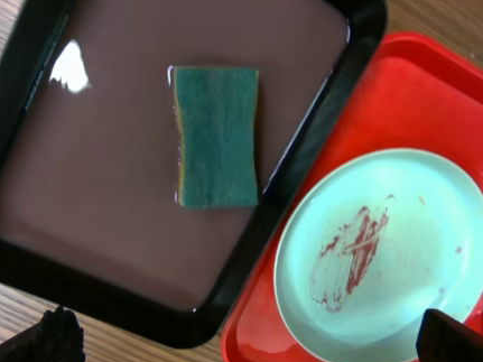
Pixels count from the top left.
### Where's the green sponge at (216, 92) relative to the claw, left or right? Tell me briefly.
Confirmed: left.

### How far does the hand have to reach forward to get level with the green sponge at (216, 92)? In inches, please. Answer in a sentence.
I'd say 6.5 in.

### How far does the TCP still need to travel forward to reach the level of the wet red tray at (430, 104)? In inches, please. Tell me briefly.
Approximately 8.4 in.

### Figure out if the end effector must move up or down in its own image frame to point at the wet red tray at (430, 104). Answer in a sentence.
Go up.

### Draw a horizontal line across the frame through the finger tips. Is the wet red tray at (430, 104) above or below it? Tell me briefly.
The wet red tray at (430, 104) appears above the finger tips in the frame.

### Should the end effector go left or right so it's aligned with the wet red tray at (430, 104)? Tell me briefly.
The wet red tray at (430, 104)? right.

